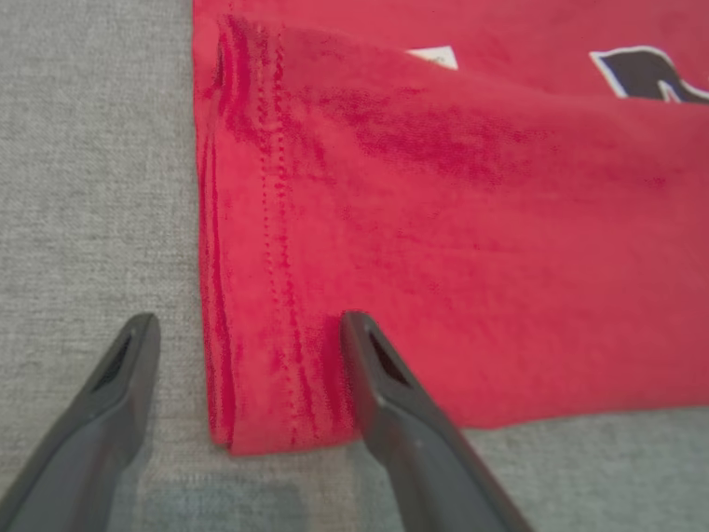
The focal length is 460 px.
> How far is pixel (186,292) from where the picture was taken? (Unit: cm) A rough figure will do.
10 centimetres
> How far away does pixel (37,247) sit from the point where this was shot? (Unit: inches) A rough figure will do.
4 inches
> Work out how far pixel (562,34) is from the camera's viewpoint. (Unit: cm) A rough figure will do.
18 centimetres
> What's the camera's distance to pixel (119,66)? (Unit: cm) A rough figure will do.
13 centimetres
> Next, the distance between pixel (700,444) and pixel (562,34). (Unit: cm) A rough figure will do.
14 centimetres
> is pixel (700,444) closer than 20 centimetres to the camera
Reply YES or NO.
YES
